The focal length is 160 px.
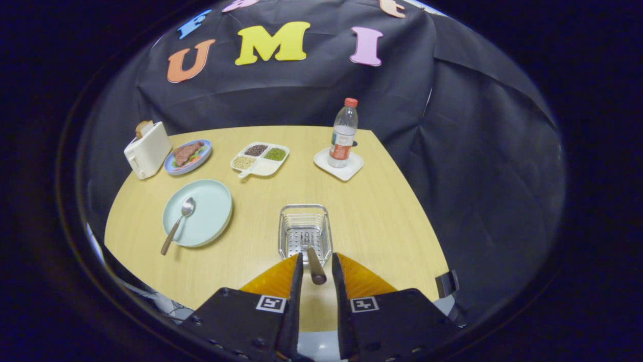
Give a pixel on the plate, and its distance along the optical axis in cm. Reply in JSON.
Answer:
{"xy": [210, 213], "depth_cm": 32.2}

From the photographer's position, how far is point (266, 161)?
48.0 cm

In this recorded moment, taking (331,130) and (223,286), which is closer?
(223,286)

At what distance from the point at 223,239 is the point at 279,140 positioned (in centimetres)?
46.1

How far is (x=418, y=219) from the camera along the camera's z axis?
37.0 centimetres

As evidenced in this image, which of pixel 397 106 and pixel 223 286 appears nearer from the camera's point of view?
pixel 223 286

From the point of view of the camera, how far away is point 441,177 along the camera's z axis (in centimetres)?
75.8

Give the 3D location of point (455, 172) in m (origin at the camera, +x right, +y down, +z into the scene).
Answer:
(0.709, -0.060, 0.656)

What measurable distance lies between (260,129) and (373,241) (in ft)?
2.203

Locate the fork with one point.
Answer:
(314,263)

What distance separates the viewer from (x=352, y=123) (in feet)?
1.312

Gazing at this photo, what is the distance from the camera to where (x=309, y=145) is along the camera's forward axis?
0.593m

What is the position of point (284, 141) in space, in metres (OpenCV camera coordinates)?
(-0.140, -0.171, 0.603)

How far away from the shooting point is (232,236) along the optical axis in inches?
11.74

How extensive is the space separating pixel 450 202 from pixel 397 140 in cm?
54.5

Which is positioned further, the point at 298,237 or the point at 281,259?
the point at 298,237

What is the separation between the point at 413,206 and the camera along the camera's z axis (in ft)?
1.321

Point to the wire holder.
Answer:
[305,232]

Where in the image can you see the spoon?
(177, 223)

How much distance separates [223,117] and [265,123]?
25.3 centimetres

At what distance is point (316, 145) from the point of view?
0.598m
